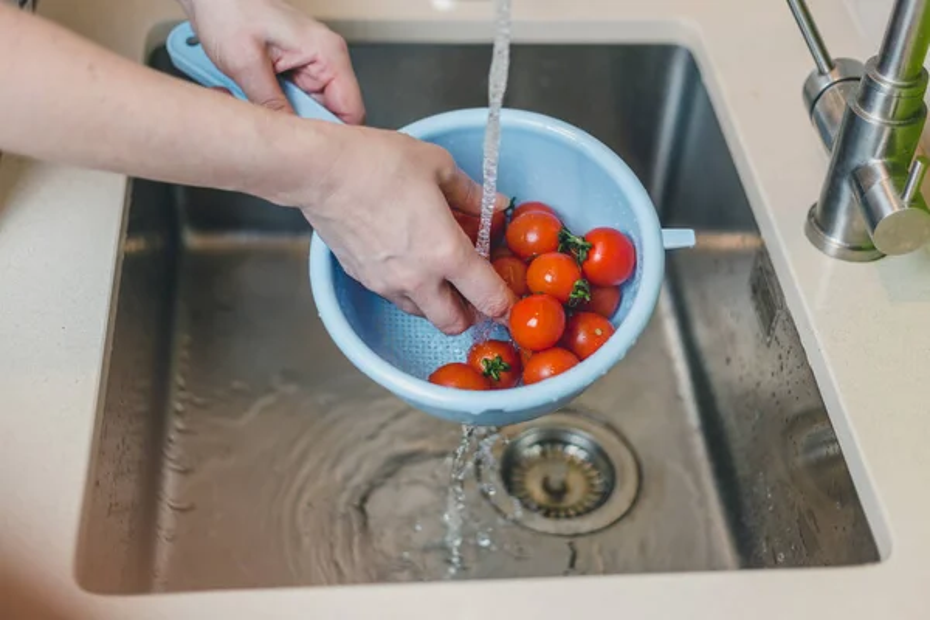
<question>What's the range from the camera to the red tomato at (557, 278)?
A) 140.0 cm B) 302.7 cm C) 205.9 cm D) 95.2 cm</question>
<answer>D)</answer>
<question>Looking at this photo, would you say the cherry tomato at (459, 377) is nearer to the camera than the stainless steel sink?
A) No B) Yes</question>
<answer>B)</answer>
<question>In this image, is the drain strainer over 200 cm away from the camera?
A) No B) Yes</question>
<answer>A)</answer>
<question>Give me the depth of the point at (648, 485).
A) 192.2 cm B) 107.5 cm</question>
<answer>B)</answer>
<question>Is the blue colander less than 240 cm out from the lens?
A) No B) Yes</question>
<answer>B)</answer>
<question>Determine whether the point at (358, 399) is located at a distance greater than 80 cm from the camera.
A) No B) Yes</question>
<answer>B)</answer>
<question>How much distance separates the camera from the point at (55, 6)?
A) 106.9 cm B) 59.6 cm C) 33.2 cm D) 191.8 cm</question>
<answer>A)</answer>
<question>Could you work out the distance between the drain strainer at (563, 475) and the blue colander at (521, 177)?
A) 20.7 cm B) 40.8 cm</question>
<answer>A)</answer>
